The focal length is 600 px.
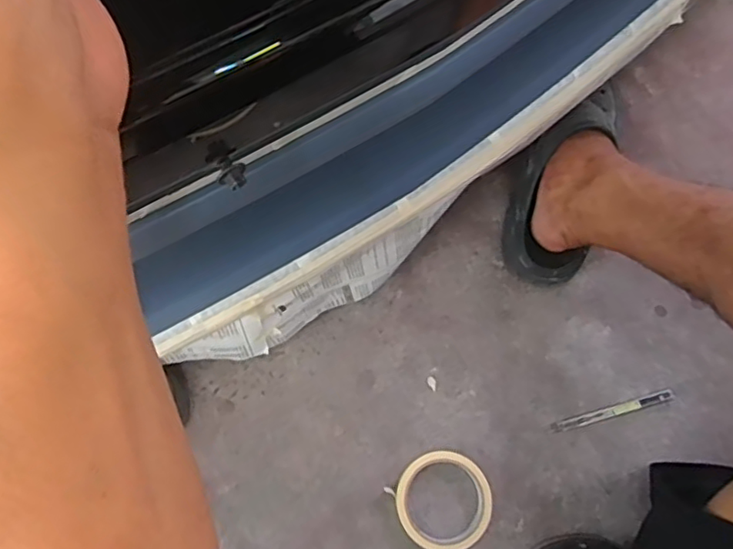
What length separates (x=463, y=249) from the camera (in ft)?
2.316

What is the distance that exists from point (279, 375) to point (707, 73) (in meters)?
0.646

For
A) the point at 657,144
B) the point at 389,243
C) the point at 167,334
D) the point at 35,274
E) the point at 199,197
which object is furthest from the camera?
the point at 657,144

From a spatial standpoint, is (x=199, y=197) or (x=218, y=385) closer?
(x=199, y=197)

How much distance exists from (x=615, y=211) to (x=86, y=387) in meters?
0.570

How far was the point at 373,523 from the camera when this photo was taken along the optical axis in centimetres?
62.8

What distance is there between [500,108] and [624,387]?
36.0cm

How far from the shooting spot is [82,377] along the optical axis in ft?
0.335

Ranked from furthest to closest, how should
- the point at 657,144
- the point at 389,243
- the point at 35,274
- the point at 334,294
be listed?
1. the point at 657,144
2. the point at 334,294
3. the point at 389,243
4. the point at 35,274

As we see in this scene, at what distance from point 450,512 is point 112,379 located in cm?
58.3

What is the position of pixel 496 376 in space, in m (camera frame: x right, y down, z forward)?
(0.143, 0.113, 0.667)

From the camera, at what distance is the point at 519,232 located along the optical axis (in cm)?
65.6

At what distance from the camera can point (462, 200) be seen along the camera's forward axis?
28.26 inches

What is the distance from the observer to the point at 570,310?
0.686m

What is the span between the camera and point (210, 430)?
0.646 metres

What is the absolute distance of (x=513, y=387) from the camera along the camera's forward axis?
0.665 meters

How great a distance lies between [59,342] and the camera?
9.4cm

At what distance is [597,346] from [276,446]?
0.373 metres

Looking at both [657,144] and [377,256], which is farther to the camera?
[657,144]

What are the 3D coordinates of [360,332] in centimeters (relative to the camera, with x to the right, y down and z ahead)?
(-0.6, 6.5, 67.7)

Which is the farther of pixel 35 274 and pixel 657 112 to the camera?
pixel 657 112

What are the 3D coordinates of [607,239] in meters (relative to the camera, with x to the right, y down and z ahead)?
(0.239, -0.035, 0.598)

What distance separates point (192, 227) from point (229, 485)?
41.7 cm
